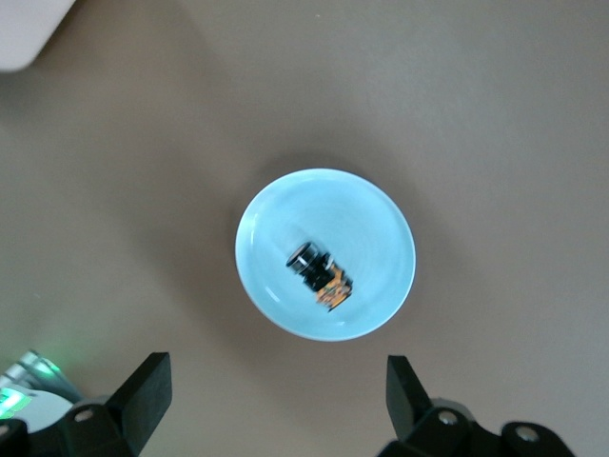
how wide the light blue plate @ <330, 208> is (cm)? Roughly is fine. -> Approximately 18 cm
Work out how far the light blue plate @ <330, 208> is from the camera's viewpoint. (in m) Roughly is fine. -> Approximately 0.38 m
